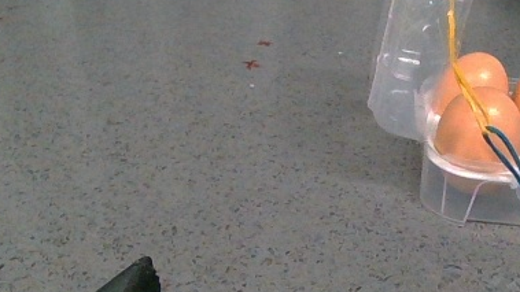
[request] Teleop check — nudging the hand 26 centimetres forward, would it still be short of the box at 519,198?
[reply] No
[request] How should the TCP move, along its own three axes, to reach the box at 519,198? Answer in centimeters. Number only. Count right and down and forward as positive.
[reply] (7.8, 7.1, 13.3)
